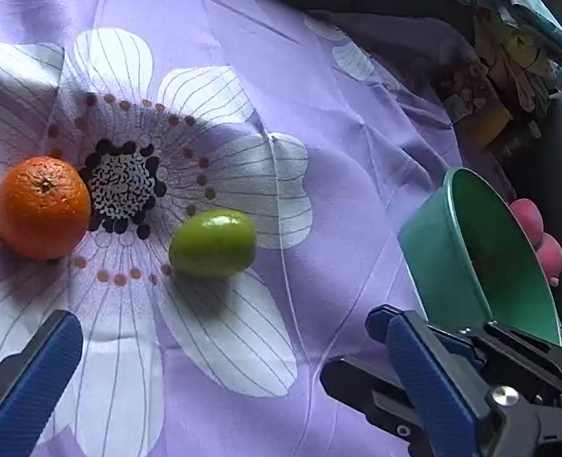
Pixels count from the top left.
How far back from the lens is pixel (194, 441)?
14.6cm
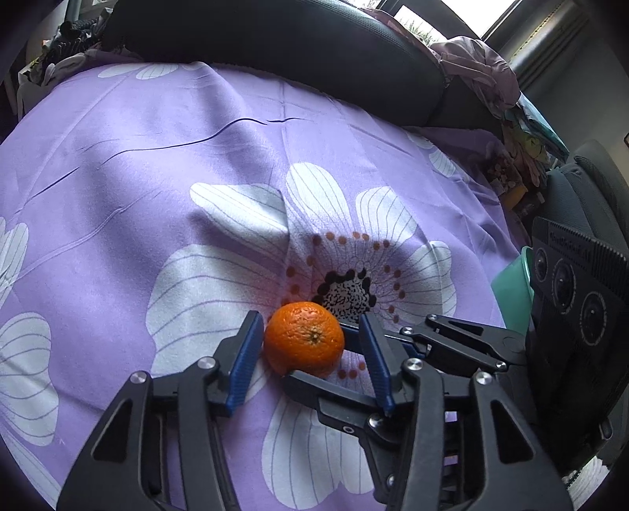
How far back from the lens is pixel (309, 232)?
14.1cm
